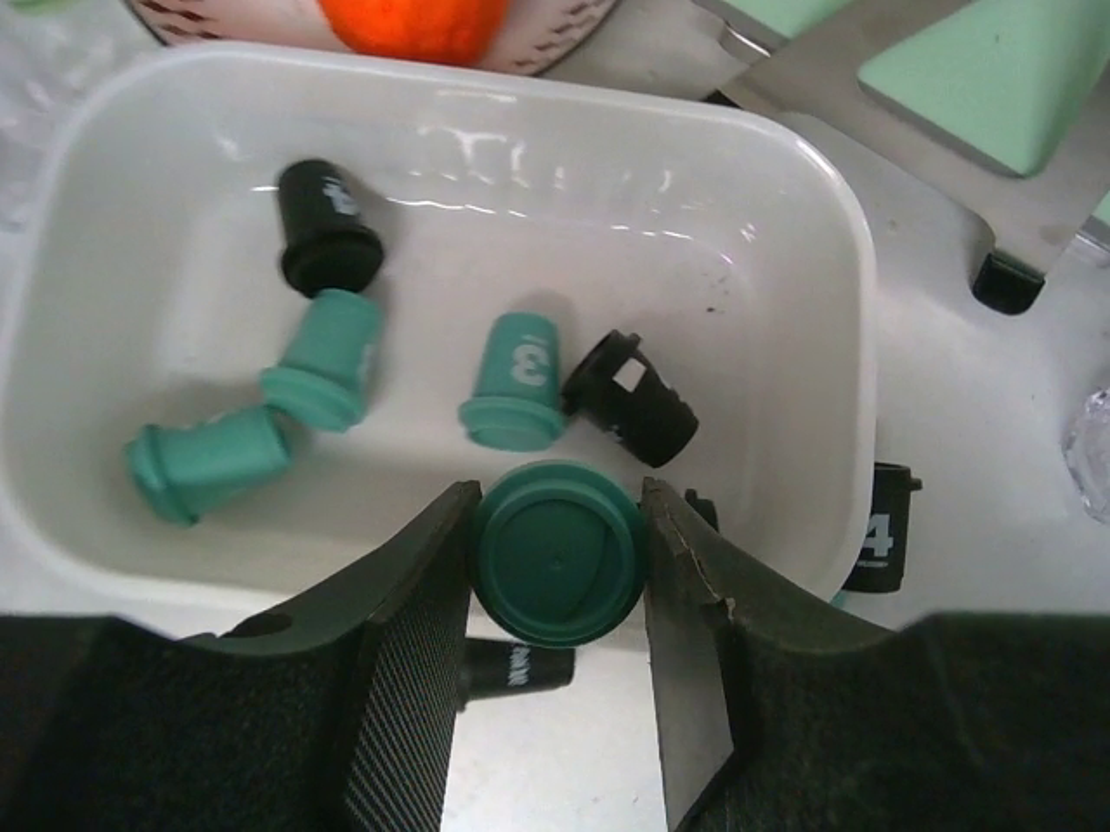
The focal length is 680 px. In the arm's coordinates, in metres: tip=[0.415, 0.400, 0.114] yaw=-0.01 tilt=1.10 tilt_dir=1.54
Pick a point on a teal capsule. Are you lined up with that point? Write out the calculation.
Teal capsule: pixel (559, 552)
Where the gripper would land, going straight down: (534, 502)
Error right in the image ≈ 0.005 m
Error up in the image ≈ -0.011 m
Image right, in the arm's axes = (cos(yaw), sin(yaw)) = (cos(-0.01), sin(-0.01)) = (1.000, -0.010)
Image up, in the arm's axes = (-sin(yaw), cos(yaw)) = (0.010, 1.000)
Move = error right · image right + error up · image up = 0.005 · (1.000, -0.010) + (-0.011) · (0.010, 1.000) = (0.005, -0.011) m
Target = tip + move = (0.415, 0.400) + (0.005, -0.011) = (0.420, 0.389) m
Distance to move = √(0.005² + (-0.011)²) = 0.012 m
Lined up (within 0.02 m)? 0.012 < 0.02, so yes
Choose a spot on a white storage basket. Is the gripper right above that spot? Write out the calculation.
White storage basket: pixel (833, 295)
Where the gripper would land, going straight down: (534, 502)
Error right in the image ≈ 0.096 m
Error up in the image ≈ 0.073 m
Image right, in the arm's axes = (cos(yaw), sin(yaw)) = (cos(-0.01), sin(-0.01)) = (1.000, -0.010)
Image up, in the arm's axes = (-sin(yaw), cos(yaw)) = (0.010, 1.000)
Move = error right · image right + error up · image up = 0.096 · (1.000, -0.010) + 0.073 · (0.010, 1.000) = (0.097, 0.072) m
Target = tip + move = (0.415, 0.400) + (0.097, 0.072) = (0.512, 0.472) m
Distance to move = √(0.097² + 0.072²) = 0.121 m
Lined up (within 0.02 m)? 0.121 ≥ 0.02, so no
